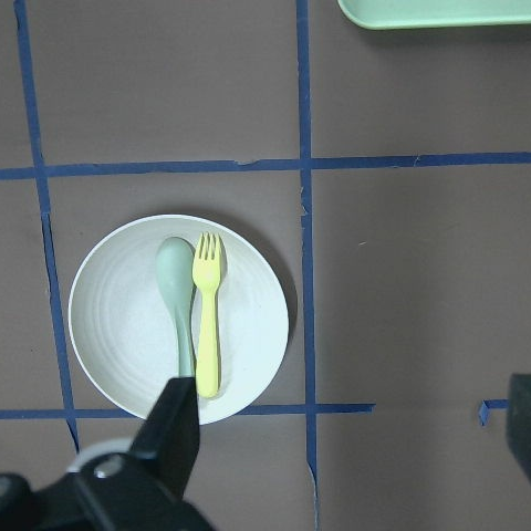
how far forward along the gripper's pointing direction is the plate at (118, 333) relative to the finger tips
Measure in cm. 31.4
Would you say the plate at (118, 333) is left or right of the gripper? left
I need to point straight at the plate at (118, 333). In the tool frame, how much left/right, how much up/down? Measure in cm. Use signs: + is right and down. -20.4, 9.5
